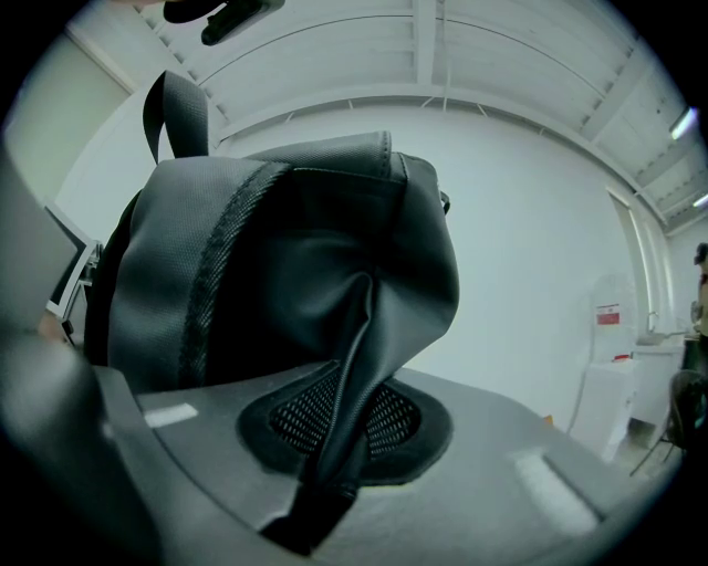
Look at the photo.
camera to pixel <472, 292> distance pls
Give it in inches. 23.9 in
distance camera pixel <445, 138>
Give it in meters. 0.782 m
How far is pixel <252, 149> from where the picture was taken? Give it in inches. 42.5 in
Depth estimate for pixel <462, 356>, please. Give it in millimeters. 563 mm
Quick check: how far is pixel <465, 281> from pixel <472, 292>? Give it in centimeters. 5.7 cm
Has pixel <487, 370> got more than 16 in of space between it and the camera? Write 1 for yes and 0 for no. 1
